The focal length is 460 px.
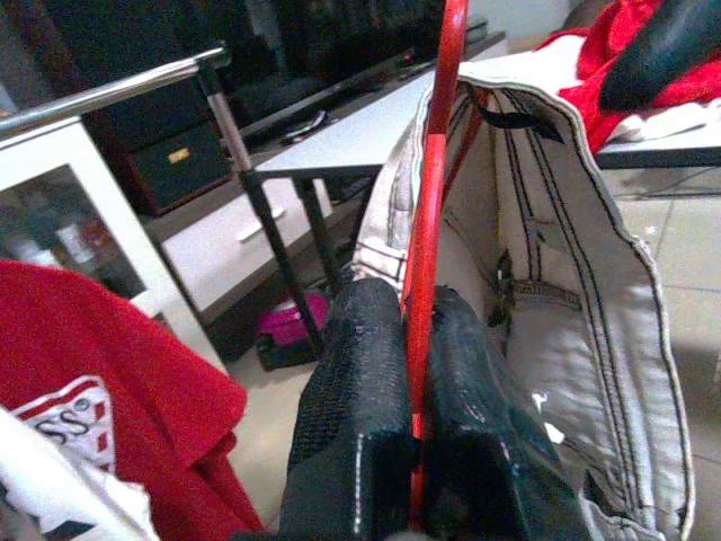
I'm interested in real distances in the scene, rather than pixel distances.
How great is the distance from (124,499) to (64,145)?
2.299 ft

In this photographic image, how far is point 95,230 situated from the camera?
938mm

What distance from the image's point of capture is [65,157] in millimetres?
860

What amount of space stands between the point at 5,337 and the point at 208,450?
0.236 metres

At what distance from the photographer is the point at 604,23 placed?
20.04 inches

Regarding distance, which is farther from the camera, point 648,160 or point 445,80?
point 648,160

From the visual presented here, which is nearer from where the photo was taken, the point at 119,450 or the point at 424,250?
the point at 424,250

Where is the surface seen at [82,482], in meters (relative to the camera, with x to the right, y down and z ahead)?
(-0.250, 0.187, 0.407)

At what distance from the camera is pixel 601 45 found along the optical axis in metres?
0.519

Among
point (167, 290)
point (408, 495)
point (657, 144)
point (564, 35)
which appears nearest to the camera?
point (408, 495)

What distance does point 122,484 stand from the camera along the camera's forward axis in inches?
18.17

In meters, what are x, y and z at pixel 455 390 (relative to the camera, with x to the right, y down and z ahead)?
(0.013, 0.016, 0.061)

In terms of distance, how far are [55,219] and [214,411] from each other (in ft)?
2.079

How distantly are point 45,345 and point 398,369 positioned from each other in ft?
1.577

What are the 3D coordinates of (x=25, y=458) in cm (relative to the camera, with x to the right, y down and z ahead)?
(-27.3, 14.9, 36.9)

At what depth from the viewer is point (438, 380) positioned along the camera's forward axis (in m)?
0.064

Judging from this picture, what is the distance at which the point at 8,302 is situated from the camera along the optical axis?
409 mm

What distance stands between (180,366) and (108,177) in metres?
0.623

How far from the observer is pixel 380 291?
3.17 inches

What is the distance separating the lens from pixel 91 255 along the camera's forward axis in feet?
3.096

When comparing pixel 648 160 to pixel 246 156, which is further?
pixel 246 156

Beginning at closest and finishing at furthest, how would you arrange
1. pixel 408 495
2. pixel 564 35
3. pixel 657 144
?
pixel 408 495, pixel 657 144, pixel 564 35

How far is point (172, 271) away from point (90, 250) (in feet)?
0.607
